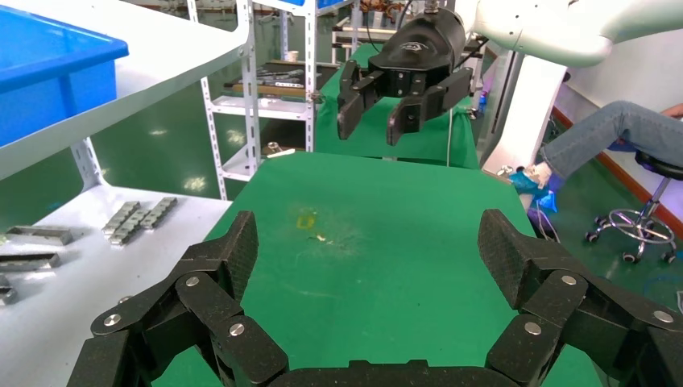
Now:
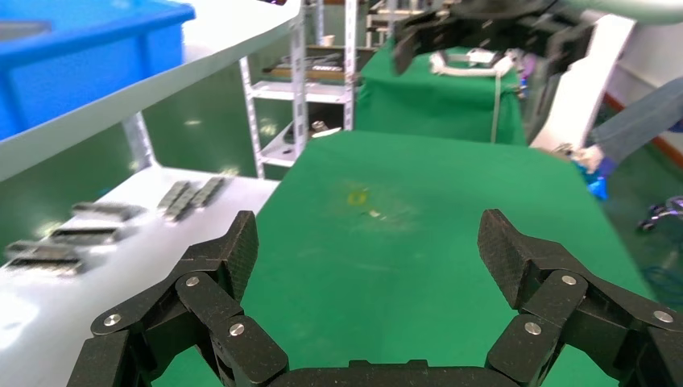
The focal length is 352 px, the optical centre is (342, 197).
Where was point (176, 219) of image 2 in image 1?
[123, 242]
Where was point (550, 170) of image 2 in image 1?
[491, 192]
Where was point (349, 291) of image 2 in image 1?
[290, 318]
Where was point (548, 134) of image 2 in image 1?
[502, 150]
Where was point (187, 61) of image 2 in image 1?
[120, 96]
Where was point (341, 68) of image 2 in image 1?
[302, 86]
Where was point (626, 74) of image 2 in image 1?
[574, 94]
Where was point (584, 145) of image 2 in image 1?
[534, 162]
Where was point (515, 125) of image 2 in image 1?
[468, 144]
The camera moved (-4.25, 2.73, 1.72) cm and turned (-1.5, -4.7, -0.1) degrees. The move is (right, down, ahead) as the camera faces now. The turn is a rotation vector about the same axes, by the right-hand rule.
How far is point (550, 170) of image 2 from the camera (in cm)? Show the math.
Same point in image 1: (491, 192)
Lens distortion: small
Corrected for the turn = (491, 192) rotated by (1.5, 4.7, 0.1) degrees = (526, 183)
Parallax in x = 526 - 550 = -24 px
Pixels from centre = 526 - 342 = 184 px
Depth = (focal length * move right - pixels from centre * move ahead) / parallax = (352 * (-4.25) - 184 * 1.72) / (-24) = (-1496 - 316.48) / (-24) = -1812.48 / (-24) = 75.5 cm
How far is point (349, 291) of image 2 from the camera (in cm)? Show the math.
Same point in image 1: (290, 318)
Lens distortion: small
Corrected for the turn = (290, 318) rotated by (1.5, 4.7, 0.1) degrees = (319, 307)
Parallax in x = 319 - 349 = -30 px
Pixels from centre = 319 - 342 = -23 px
Depth = (focal length * move right - pixels from centre * move ahead) / parallax = (352 * (-4.25) - (-23) * 1.72) / (-30) = (-1496 - (-39.56)) / (-30) = -1456.44 / (-30) = 48.5 cm
